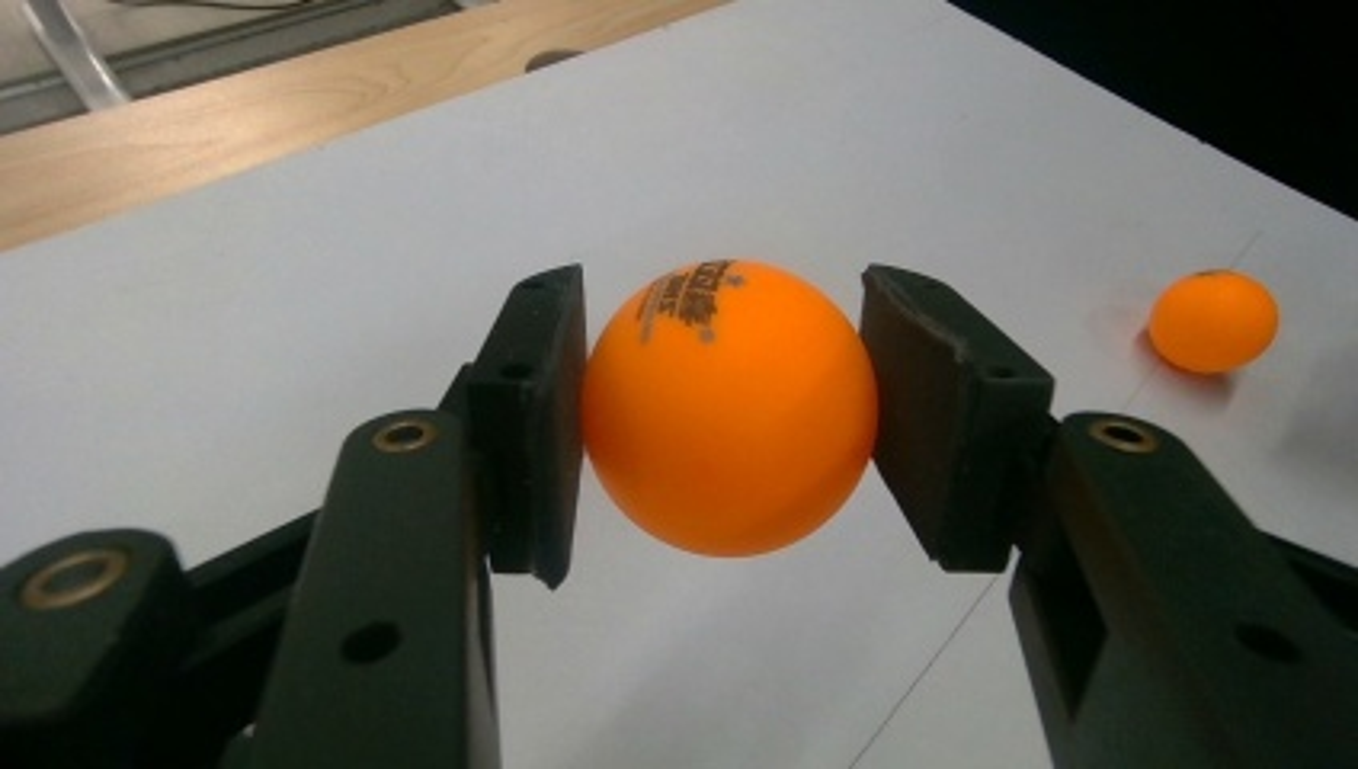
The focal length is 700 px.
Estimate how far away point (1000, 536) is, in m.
0.087
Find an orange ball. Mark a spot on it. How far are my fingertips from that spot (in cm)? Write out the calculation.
Where the fingertips would meet: at (709, 354), depth ≈ 10.8 cm
Orange ball: at (1215, 315), depth ≈ 26.0 cm
Ahead = object depth − fingertip depth = 26.0 − 10.8 = 15.2 cm
Right of the fingertips ≈ 19.8 cm
Down from the fingertips ≈ -2.2 cm
Straight-line distance = √(ahead² + right² + down²) = √(15.2² + 19.8² + (-2.2)²) = 25.1 cm
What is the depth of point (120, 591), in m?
0.057
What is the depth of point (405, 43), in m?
0.384
